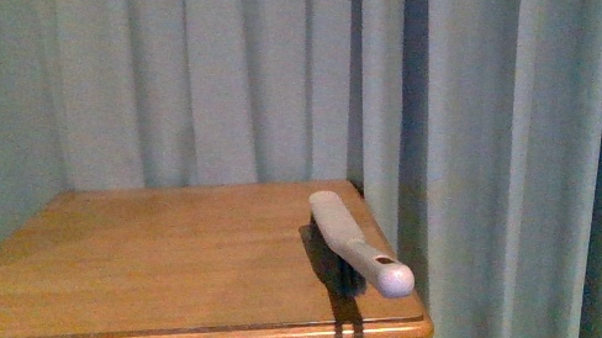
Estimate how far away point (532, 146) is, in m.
0.813
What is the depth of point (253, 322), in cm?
43.9
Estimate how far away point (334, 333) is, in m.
0.424
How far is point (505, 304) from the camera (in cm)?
83.4
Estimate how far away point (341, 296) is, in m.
0.483
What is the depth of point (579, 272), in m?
0.819
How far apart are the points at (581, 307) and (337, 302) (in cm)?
59.9
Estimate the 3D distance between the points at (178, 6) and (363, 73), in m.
0.305
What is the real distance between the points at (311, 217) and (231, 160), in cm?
29.4
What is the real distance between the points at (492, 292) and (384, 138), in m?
0.332
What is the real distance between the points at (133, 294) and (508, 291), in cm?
65.4
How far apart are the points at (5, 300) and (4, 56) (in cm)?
32.8
